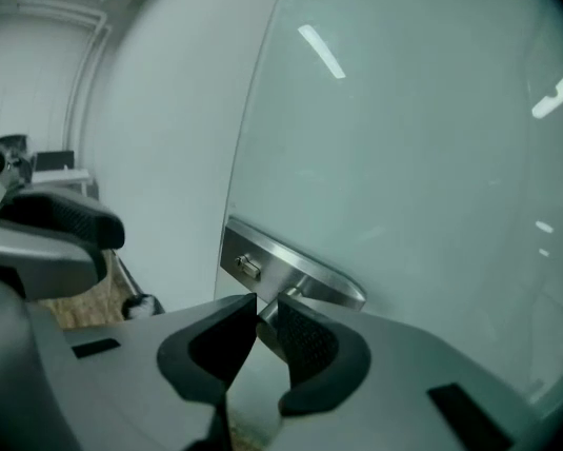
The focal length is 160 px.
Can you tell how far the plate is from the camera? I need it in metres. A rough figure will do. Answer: 0.15 meters
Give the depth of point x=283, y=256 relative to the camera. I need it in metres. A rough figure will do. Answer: 0.16 meters
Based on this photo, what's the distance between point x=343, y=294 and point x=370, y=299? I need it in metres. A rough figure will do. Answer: 0.04 meters
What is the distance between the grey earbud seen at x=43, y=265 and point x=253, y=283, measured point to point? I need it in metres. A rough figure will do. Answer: I don't see the grey earbud anywhere in the frame.
